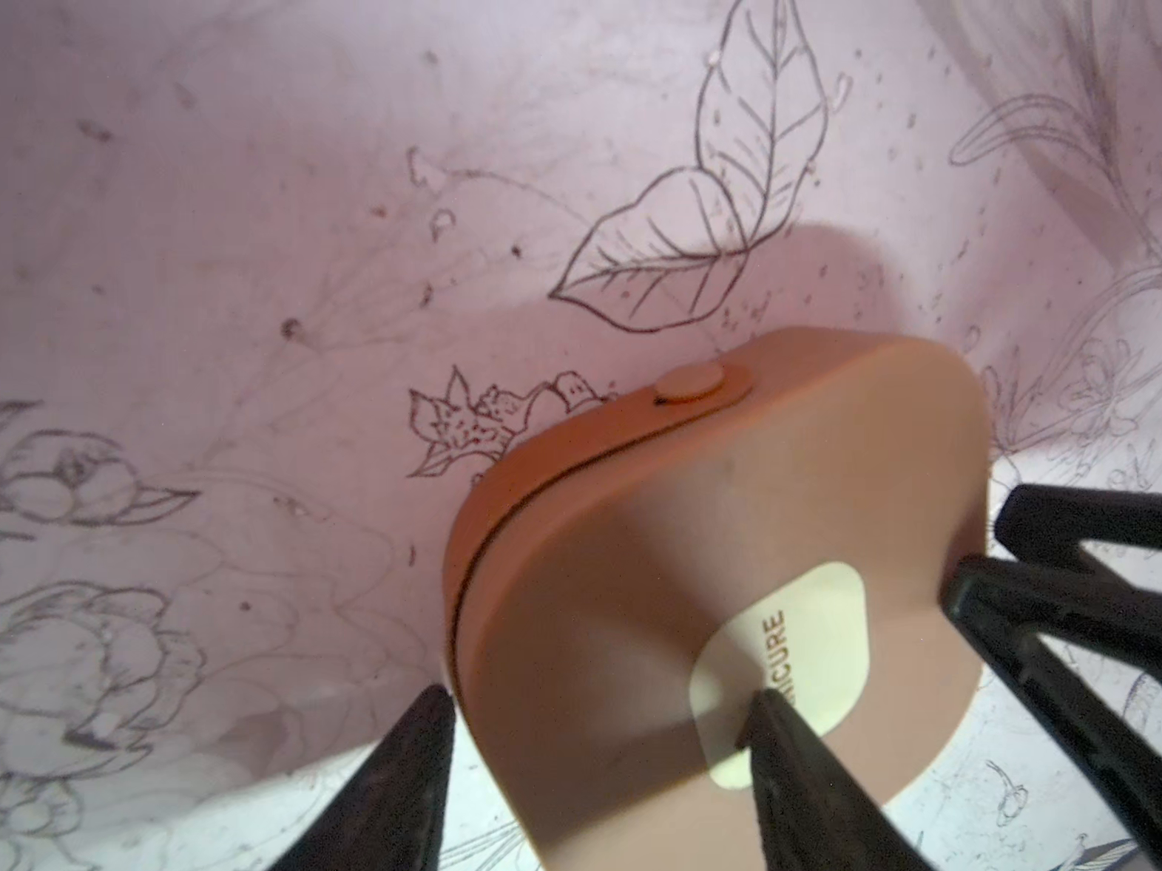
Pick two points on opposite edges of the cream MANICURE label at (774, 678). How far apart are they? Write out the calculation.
Actual size ≈ 3.9 cm
Opposite edges: (697, 732), (867, 615)
Size in pixels = √((867 - 697)² + (732 - 615)²) = 206 px
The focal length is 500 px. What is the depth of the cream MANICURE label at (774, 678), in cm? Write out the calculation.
Distance = focal length · actual size / size in pixels = 500 · 3.9 / 206 = 9.5 cm
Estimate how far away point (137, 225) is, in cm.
6.4
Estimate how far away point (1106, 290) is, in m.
0.14
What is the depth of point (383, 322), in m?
0.08
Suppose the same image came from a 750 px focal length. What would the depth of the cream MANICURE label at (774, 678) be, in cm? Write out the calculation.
Distance = focal length · actual size / size in pixels = 750 · 3.9 / 206 = 14.2 cm
